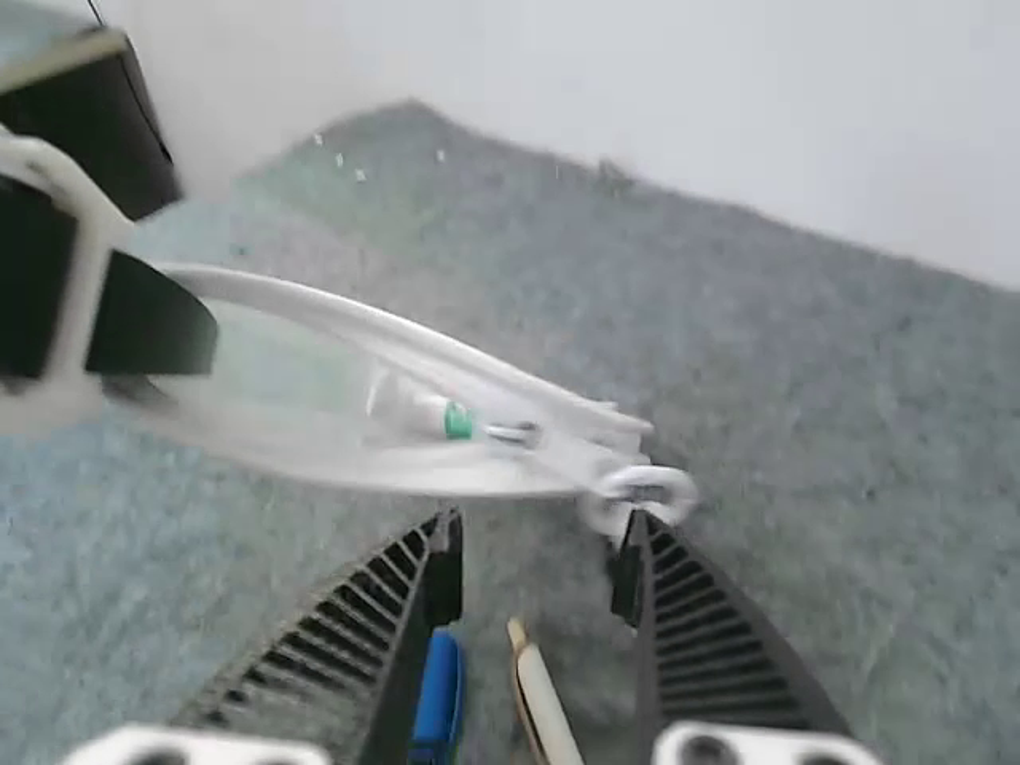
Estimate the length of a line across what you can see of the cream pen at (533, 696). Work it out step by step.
True size ~ 1.4 cm
Edge pixels: (517, 703), (554, 688)
Size in the image = sqrt((554 - 517)**2 + (703 - 688)**2) = 40 px
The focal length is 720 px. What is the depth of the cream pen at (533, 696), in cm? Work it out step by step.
Distance = focal length * true size / size in the image = 720 * 1.4 / 40 = 25.2 cm
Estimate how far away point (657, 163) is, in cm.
49.9
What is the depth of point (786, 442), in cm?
32.7
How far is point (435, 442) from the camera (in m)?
0.185
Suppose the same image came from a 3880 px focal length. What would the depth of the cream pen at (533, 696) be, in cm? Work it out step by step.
Distance = focal length * true size / size in the image = 3880 * 1.4 / 40 = 135.8 cm
